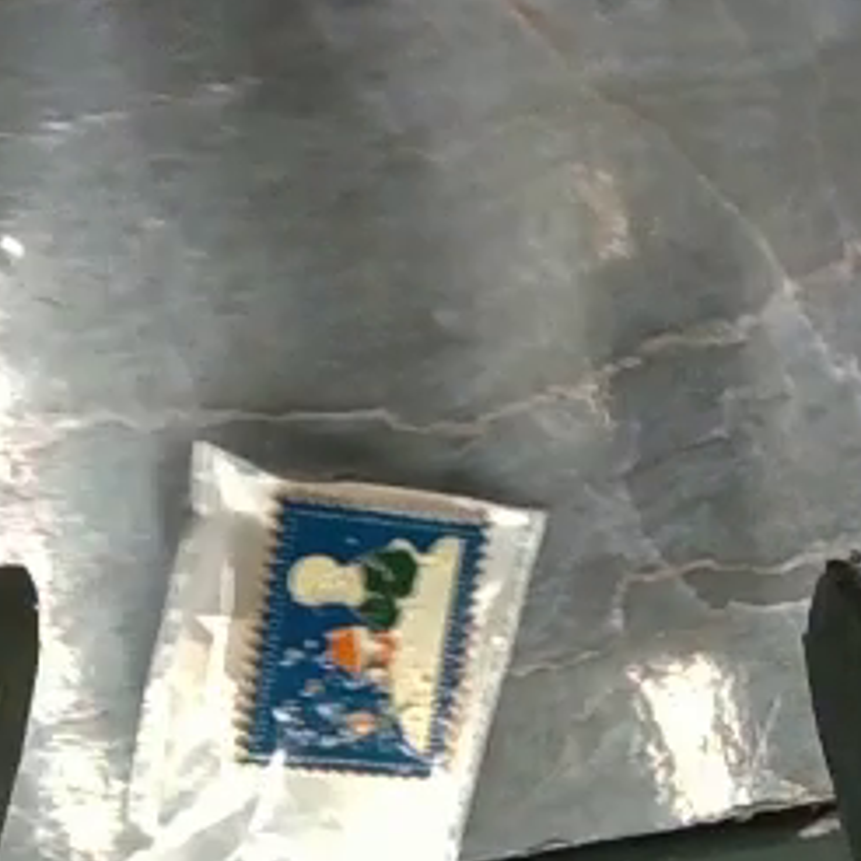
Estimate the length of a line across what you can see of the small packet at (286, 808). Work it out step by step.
Real size ≈ 4.7 cm
Edge pixels: (133, 773), (457, 849)
Size in the image = √((457 - 133)² + (849 - 773)²) = 333 px
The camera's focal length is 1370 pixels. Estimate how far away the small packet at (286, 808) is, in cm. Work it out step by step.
Distance from the camera = focal length · real size / size in the image = 1370 · 4.7 / 333 = 19.3 cm
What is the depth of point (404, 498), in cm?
18.5
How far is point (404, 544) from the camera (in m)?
0.184
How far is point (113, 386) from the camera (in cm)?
18.5
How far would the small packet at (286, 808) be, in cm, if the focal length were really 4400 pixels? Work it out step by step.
Distance from the camera = focal length · real size / size in the image = 4400 · 4.7 / 333 = 62.1 cm
